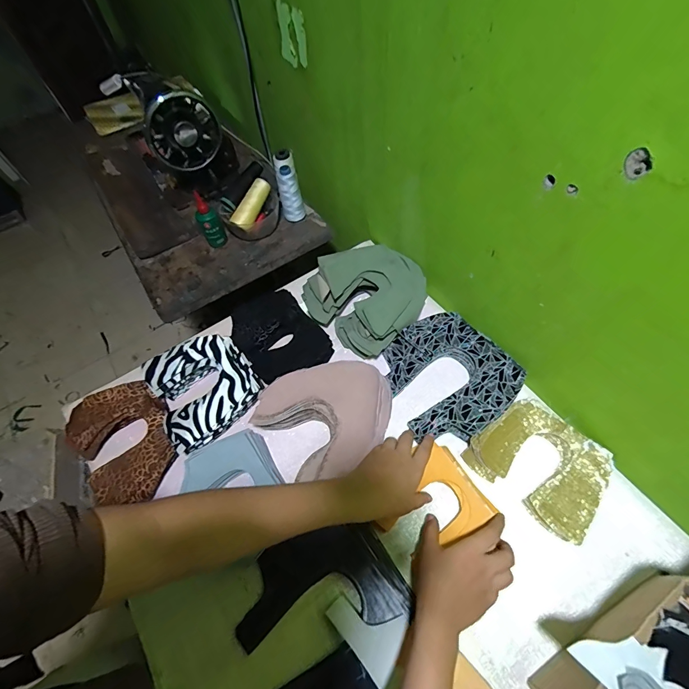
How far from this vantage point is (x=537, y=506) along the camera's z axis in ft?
1.511

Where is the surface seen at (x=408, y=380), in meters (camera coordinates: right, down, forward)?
(0.099, 0.055, 0.559)

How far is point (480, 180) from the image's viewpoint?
0.436 meters

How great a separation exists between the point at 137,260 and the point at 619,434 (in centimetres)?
88.8

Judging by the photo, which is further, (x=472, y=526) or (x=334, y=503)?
(x=472, y=526)

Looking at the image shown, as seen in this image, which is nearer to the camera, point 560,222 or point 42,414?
point 560,222

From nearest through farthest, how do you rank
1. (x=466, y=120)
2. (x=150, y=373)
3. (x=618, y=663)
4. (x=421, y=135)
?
(x=618, y=663)
(x=466, y=120)
(x=421, y=135)
(x=150, y=373)

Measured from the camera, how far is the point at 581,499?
1.495 feet

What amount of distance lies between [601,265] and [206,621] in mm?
584

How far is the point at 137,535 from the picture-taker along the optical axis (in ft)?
0.915

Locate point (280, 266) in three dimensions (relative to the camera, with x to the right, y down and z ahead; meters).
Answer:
(-0.133, -0.162, 0.747)

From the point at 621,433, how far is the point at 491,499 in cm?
18.5

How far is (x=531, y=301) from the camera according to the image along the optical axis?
460 mm

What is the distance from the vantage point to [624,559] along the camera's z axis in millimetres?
427

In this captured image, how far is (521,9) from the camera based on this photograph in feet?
1.004

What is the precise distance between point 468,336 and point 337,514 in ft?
1.122

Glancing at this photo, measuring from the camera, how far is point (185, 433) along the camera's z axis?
19.98 inches

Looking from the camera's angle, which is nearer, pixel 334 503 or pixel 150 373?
pixel 334 503

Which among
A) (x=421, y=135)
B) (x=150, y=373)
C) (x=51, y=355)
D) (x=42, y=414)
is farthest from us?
(x=51, y=355)

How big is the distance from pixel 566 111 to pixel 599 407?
35.5 cm

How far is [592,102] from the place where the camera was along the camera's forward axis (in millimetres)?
296

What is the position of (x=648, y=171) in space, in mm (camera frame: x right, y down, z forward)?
(240, -136, 285)

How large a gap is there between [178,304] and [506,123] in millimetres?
599
